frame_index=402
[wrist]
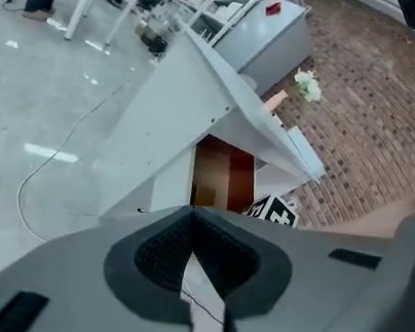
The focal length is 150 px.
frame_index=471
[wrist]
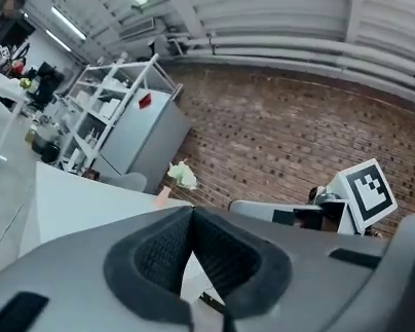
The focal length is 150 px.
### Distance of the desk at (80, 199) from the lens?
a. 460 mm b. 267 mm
a. 460 mm

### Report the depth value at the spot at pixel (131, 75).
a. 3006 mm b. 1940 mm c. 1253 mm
b. 1940 mm

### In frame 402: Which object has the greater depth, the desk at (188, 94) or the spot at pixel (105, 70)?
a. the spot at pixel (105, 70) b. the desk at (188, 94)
a. the spot at pixel (105, 70)

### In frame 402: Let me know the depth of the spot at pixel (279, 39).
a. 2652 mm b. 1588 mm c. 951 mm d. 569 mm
c. 951 mm

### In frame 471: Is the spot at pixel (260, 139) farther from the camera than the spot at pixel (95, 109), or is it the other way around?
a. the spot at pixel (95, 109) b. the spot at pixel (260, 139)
a. the spot at pixel (95, 109)

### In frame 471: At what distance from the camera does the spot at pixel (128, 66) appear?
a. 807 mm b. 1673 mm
b. 1673 mm

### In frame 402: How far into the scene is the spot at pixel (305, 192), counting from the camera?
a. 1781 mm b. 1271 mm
b. 1271 mm

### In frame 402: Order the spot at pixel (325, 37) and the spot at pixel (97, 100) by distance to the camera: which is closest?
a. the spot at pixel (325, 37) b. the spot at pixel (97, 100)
b. the spot at pixel (97, 100)

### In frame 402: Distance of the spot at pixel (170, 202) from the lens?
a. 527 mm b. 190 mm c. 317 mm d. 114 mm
c. 317 mm

